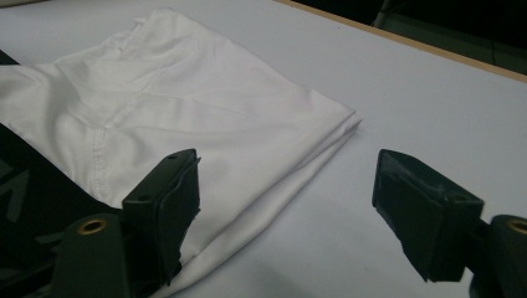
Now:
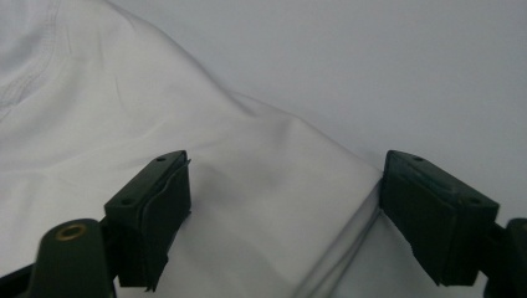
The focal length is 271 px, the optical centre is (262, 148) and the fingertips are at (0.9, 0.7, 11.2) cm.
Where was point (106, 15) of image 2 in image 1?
[218, 37]
